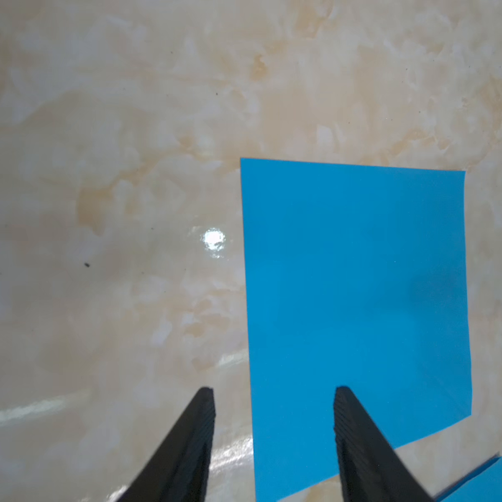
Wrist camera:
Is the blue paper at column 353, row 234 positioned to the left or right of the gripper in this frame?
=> right
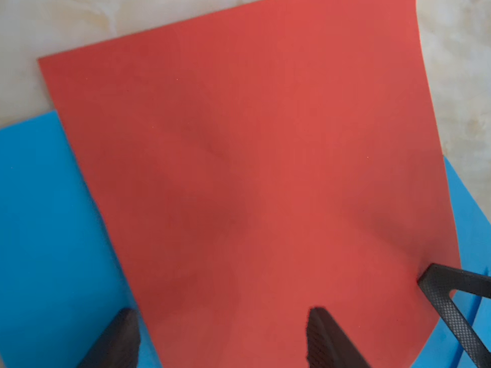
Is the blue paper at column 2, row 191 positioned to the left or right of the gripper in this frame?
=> left
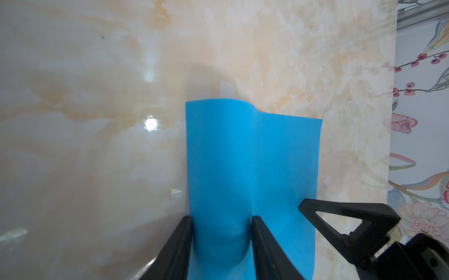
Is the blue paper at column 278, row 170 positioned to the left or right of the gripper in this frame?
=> right
